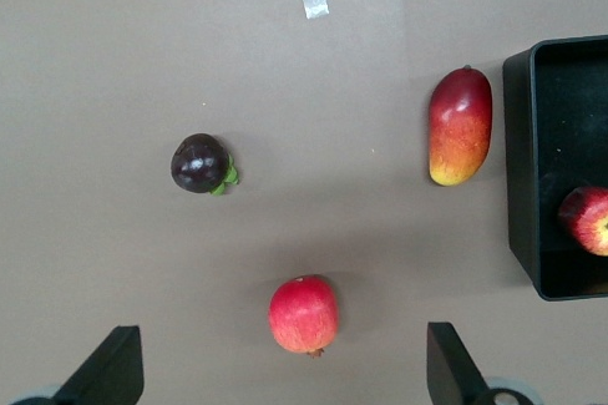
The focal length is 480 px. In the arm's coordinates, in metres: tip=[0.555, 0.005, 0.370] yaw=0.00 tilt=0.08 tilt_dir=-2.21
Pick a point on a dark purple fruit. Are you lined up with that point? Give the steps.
Dark purple fruit: pixel (202, 166)
Where the gripper would land: (325, 156)
Gap right in the image ≈ -0.121 m
Gap up in the image ≈ 0.001 m
Image right, in the arm's axes = (cos(yaw), sin(yaw)) = (cos(0.00), sin(0.00)) = (1.000, 0.000)
Image up, in the arm's axes = (-sin(yaw), cos(yaw)) = (0.000, 1.000)
Move = gap right * image right + gap up * image up = -0.121 * (1.000, 0.000) + 0.001 * (0.000, 1.000) = (-0.121, 0.001) m
Target = tip + move = (0.555, 0.005) + (-0.121, 0.001) = (0.434, 0.006) m
Length of the move = sqrt((-0.121)^2 + 0.001^2) = 0.121 m
Lined up (within 0.02 m)? 0.121 >= 0.02, so no
